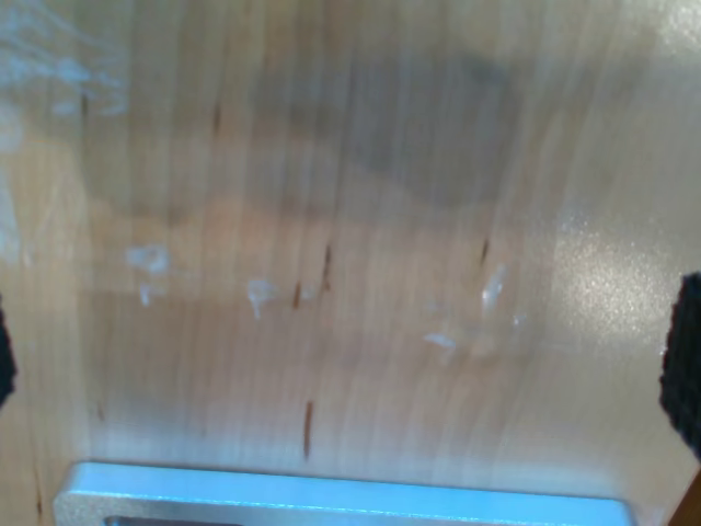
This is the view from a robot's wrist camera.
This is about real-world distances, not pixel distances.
Query: distance between pixel (606, 494) and pixel (590, 115)? Roughly is fine. Tell me briefly.
Result: Just about 10cm.
Query: Is pixel (46, 24) or pixel (124, 312) the nearer one? Tell me briefly.
Result: Should be pixel (46, 24).
Query: distance camera pixel (191, 58)
Roughly is fine. Tell me briefly.
Result: Around 11cm.
